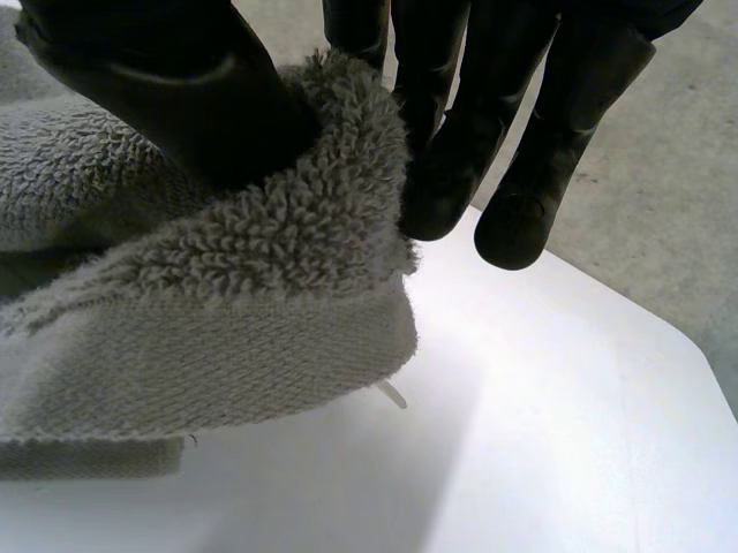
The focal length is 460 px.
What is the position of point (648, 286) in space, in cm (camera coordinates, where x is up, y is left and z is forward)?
(-1.8, -37.5, 59.7)

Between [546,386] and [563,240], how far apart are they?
0.319 meters

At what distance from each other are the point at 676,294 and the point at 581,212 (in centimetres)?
16.0

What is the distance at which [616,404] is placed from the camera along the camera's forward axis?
0.388m

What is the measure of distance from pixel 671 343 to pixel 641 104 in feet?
0.955

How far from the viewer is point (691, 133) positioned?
0.527 m

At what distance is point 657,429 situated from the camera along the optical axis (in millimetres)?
384

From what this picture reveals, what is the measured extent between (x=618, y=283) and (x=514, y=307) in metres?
0.246

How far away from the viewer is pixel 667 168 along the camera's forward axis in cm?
54.9

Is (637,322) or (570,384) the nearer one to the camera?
(570,384)

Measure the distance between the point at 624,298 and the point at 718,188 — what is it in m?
0.169

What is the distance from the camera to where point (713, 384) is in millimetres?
501

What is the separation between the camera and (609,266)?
0.610m

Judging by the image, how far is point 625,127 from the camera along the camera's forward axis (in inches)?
21.80

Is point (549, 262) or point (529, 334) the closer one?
point (529, 334)

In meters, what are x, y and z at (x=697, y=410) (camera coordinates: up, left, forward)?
(-0.135, -0.323, 0.438)

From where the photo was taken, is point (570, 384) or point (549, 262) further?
point (549, 262)

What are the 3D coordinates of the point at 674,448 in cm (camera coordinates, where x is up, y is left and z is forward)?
(-14.5, -25.4, 37.0)

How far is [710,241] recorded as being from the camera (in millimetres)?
552

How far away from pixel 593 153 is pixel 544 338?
286 millimetres

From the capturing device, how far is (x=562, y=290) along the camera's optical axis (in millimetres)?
542
